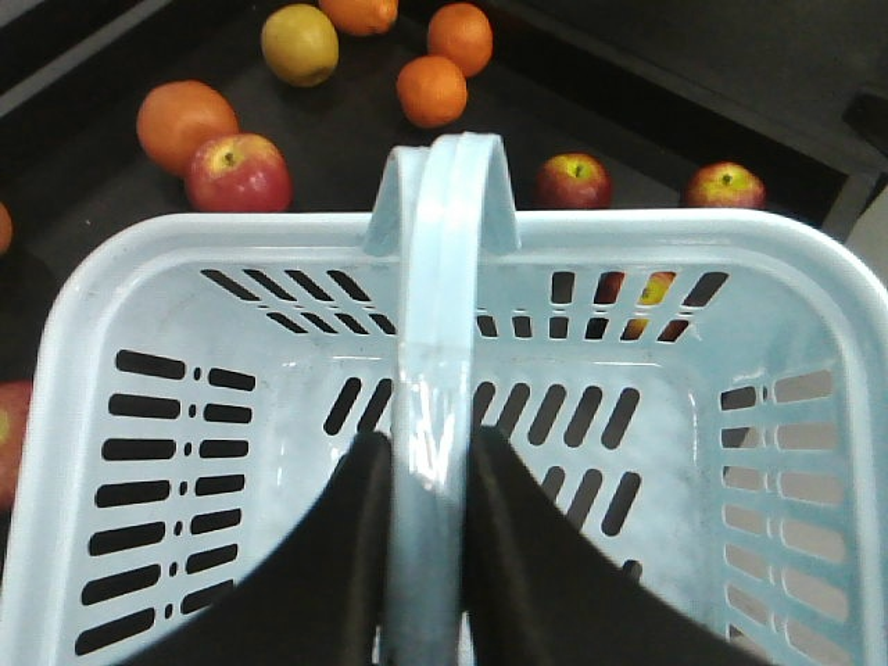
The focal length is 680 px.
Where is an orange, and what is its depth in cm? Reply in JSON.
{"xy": [183, 114], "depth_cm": 62.4}
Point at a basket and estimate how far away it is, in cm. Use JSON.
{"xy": [701, 422], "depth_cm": 32.2}
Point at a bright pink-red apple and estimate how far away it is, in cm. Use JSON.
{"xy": [723, 183], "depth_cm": 58.4}
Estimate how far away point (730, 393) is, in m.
0.294
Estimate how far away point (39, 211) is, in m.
0.660
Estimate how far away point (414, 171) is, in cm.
12.9
